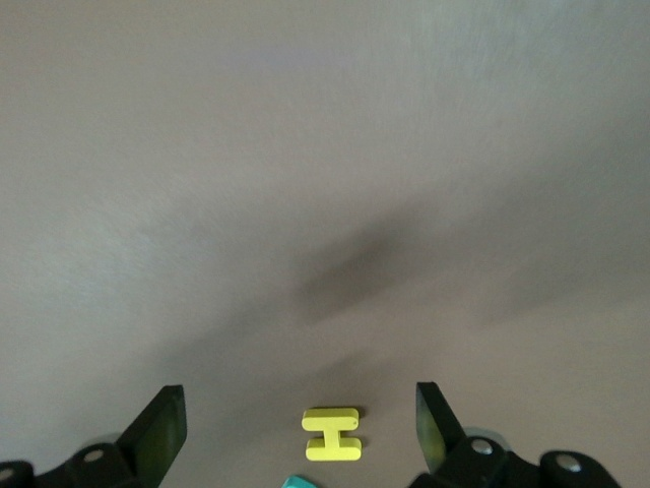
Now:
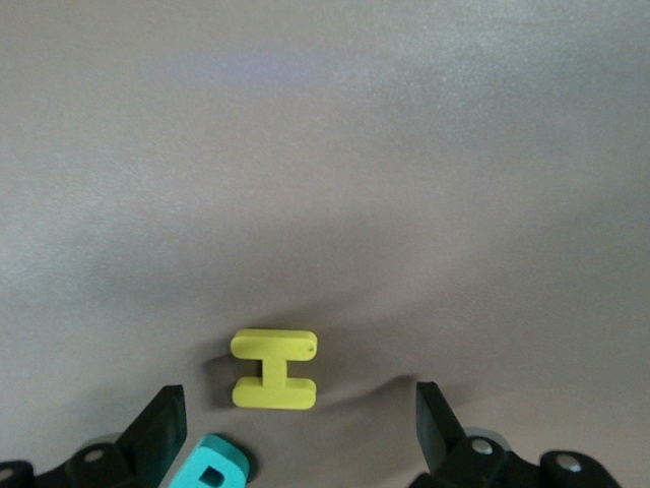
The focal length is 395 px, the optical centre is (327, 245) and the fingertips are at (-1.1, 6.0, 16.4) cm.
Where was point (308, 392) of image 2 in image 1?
[355, 449]
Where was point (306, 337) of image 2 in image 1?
[351, 414]
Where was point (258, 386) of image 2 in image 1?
[322, 447]
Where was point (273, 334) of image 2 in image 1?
[329, 414]
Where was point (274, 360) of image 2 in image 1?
[331, 430]
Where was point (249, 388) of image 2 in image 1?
[316, 449]
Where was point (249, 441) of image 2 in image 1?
[319, 480]
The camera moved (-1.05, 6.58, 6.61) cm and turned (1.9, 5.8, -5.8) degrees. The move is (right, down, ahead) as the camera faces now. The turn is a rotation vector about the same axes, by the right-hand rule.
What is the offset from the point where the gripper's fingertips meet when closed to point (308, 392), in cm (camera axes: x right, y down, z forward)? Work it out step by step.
In image 1: (355, 449)
Lens distortion: small
With the camera's turn undone = (355, 449) rotated by (-1.9, -5.8, 5.8) degrees = (293, 466)
Parallax in y = 466 - 392 = 74 px
Pixels from centre = 466 - 245 = 221 px
Depth = (focal length * move down - pixels from centre * move ahead) / parallax = (395 * 6.58 - 221 * 6.61) / 74 = (2599.1 - 1460.81) / 74 = 1138.29 / 74 = 15.4 cm
Right of the camera = (x - centre x) * depth / focal length = (308 - 327) * 15.4 / 395 = -0.7 cm
Down from the camera = (y - centre y) * depth / focal length = (392 - 245) * 15.4 / 395 = 5.7 cm
Offset = (right, down, depth) - fingertips = (-0.7, 5.7, 15.4) - (-1.1, 6.0, 16.4) = (0.4, -0.3, -1.0) cm
If I closed now, would that point be between the fingertips? yes
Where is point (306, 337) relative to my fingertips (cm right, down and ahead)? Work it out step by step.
In image 1: (351, 414)
Lens distortion: small
With the camera's turn undone = (351, 414) rotated by (-1.9, -5.8, 5.8) degrees = (293, 429)
Parallax in y = 429 - 337 = 92 px
Pixels from centre = 429 - 245 = 184 px
Depth = (focal length * move down - pixels from centre * move ahead) / parallax = (395 * 6.58 - 184 * 6.61) / 92 = (2599.1 - 1216.24) / 92 = 1382.86 / 92 = 15.0 cm
Right of the camera = (x - centre x) * depth / focal length = (306 - 327) * 15.0 / 395 = -0.8 cm
Down from the camera = (y - centre y) * depth / focal length = (337 - 245) * 15.0 / 395 = 3.5 cm
Offset = (right, down, depth) - fingertips = (-0.8, 3.5, 15.0) - (-1.1, 6.0, 16.4) = (0.3, -2.5, -1.4) cm
If I closed now, would that point be between the fingertips? no
